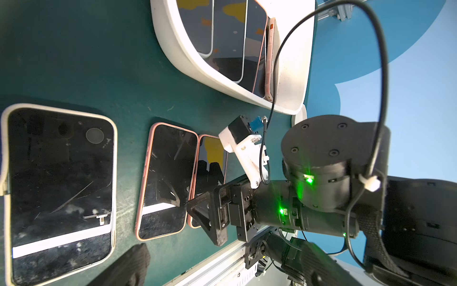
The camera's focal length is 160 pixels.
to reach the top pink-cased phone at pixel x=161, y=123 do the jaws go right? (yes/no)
no
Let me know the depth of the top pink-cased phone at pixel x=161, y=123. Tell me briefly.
It's about 20.9 cm away.
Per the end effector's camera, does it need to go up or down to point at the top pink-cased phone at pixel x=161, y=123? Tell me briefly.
It has to go up to point at the top pink-cased phone at pixel x=161, y=123.
